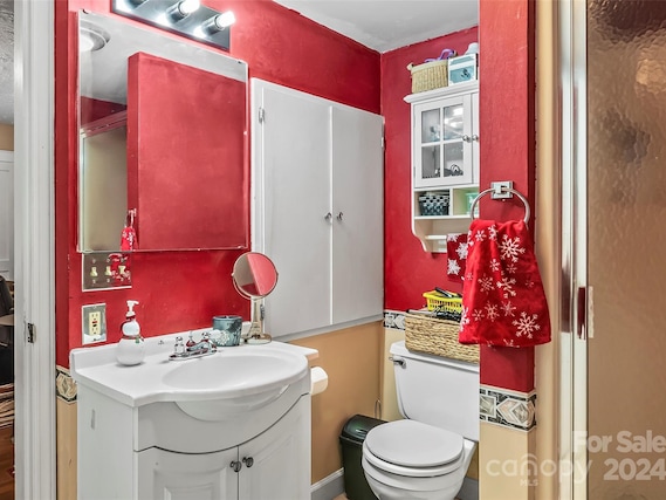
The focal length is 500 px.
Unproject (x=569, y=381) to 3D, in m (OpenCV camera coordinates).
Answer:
(0.59, 0.33, 1.27)

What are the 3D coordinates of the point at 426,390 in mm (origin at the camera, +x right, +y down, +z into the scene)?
(412, 619, 2238)

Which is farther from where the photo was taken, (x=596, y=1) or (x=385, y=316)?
(x=385, y=316)

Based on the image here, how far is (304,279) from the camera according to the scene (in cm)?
226

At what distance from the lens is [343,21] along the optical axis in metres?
2.32

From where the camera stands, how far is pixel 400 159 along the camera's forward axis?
2631 millimetres

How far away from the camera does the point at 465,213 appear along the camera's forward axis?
7.56 feet

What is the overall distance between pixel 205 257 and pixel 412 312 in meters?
0.99

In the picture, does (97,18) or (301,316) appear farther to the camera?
(301,316)

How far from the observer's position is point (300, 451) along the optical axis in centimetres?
170

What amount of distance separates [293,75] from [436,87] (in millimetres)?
651

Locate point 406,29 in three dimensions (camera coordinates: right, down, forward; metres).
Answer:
(0.35, -1.05, 2.43)

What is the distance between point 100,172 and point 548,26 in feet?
4.43

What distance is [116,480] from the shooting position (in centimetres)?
133

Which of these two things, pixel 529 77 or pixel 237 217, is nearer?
pixel 529 77

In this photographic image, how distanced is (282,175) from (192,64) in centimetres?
56

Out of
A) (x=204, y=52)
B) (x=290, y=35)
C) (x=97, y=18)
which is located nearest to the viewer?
(x=97, y=18)

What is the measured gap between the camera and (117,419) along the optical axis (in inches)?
51.9

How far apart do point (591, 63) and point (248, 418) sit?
1.31m

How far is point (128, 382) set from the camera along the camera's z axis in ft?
4.50

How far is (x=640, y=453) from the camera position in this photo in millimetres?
1280

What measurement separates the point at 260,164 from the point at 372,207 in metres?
0.76

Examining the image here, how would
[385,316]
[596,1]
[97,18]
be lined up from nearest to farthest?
[596,1] < [97,18] < [385,316]
